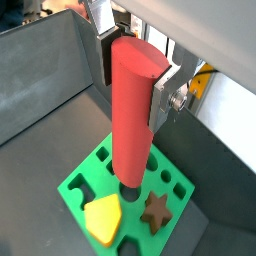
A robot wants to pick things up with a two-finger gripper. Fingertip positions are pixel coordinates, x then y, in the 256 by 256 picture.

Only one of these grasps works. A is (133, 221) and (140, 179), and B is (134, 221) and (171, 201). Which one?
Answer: B

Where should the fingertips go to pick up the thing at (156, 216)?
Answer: [[141, 196], [171, 230]]

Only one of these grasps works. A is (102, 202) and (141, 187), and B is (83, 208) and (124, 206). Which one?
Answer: B

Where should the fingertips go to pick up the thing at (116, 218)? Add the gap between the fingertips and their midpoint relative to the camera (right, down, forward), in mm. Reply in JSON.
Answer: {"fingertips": [[83, 233], [126, 215]], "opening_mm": 87, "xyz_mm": [-39, 143, 307]}

